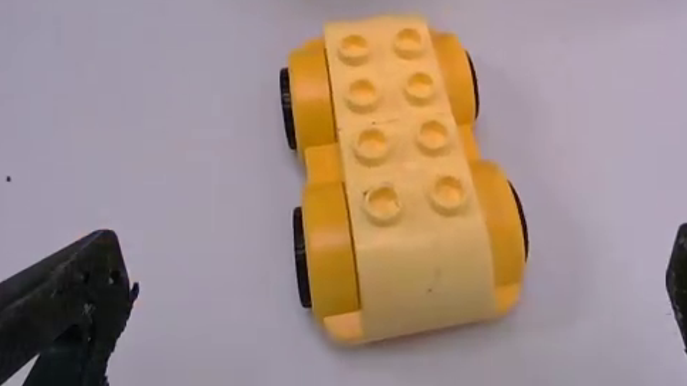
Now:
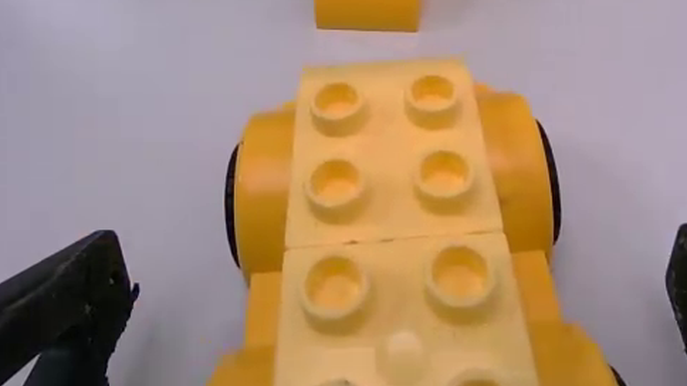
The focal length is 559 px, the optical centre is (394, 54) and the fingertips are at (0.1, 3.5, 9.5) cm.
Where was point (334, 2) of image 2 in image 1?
out of view
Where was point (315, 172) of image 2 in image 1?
[350, 86]
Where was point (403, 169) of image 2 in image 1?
[398, 83]
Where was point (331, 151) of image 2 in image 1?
[356, 74]
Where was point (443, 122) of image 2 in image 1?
[416, 56]
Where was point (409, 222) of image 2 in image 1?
[404, 110]
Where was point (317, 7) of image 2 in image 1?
out of view
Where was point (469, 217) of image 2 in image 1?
[435, 106]
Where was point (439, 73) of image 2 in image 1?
[411, 26]
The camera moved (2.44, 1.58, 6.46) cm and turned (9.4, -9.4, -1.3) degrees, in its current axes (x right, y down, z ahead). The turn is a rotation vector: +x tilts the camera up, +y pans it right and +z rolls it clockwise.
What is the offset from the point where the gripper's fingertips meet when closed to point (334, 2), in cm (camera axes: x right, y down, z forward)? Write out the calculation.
Match in image 1: out of view, so can't triangulate
Estimated depth ≈ 17.0 cm
Right of the camera = (x − centre x) × depth ÷ focal length = (334 − 394) × 17.0 ÷ 559 = -1.8 cm
Down from the camera = (y − centre y) × depth ÷ focal length = (2 − 54) × 17.0 ÷ 559 = -1.6 cm
Offset = (right, down, depth) − fingertips = (-1.8, -1.6, 17.0) − (0.1, 3.5, 9.5) = (-1.9, -5.1, 7.5) cm
Between the fingers? no
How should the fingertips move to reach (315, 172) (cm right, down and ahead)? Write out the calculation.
Match in image 1: (350, 86)
Lens distortion: small
With the camera's turn undone = (350, 86) rotated by (-9.4, 9.4, 1.3) degrees = (440, 180)
Shift in x = 440 − 315 = 125 px
Pixels from centre = 440 − 394 = 46 px
Depth = (focal length × move right − pixels from centre × move ahead) ÷ shift = (559 × 2.44 − 46 × 6.46) ÷ 125 = (1363.96 − 297.16) ÷ 125 = 1066.8 ÷ 125 = 8.5 cm
Right of the camera = (x − centre x) × depth ÷ focal length = (315 − 394) × 8.5 ÷ 559 = -1.2 cm
Down from the camera = (y − centre y) × depth ÷ focal length = (172 − 54) × 8.5 ÷ 559 = 1.8 cm
Offset = (right, down, depth) − fingertips = (-1.2, 1.8, 8.5) − (0.1, 3.5, 9.5) = (-1.3, -1.7, -1.0) cm
Between the fingers? no
